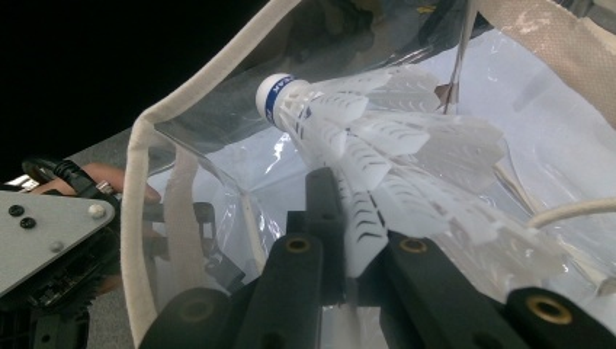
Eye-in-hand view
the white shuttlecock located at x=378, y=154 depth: 11.3 cm
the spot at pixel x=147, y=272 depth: 14.0 cm
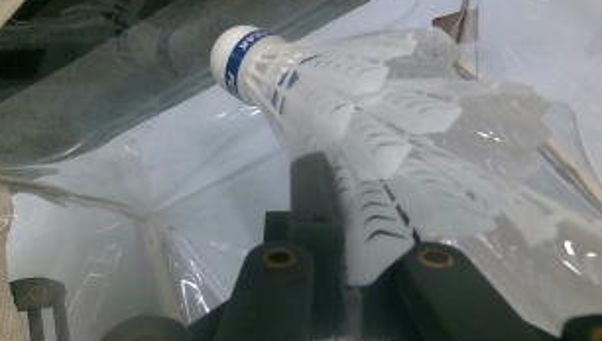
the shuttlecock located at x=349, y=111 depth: 12.5 cm
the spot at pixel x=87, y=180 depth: 31.6 cm
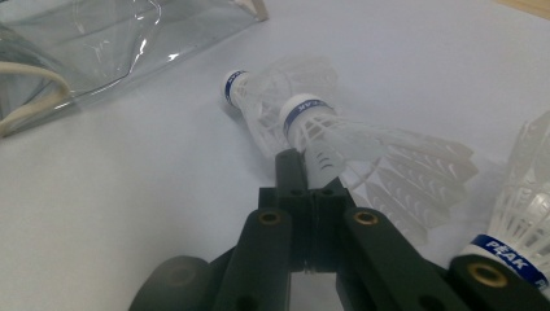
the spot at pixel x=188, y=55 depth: 24.8 cm
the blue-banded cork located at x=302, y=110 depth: 13.4 cm
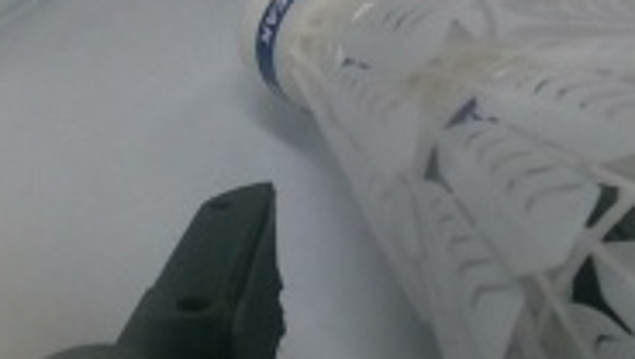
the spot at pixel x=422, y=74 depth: 9.7 cm
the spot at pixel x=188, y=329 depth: 7.4 cm
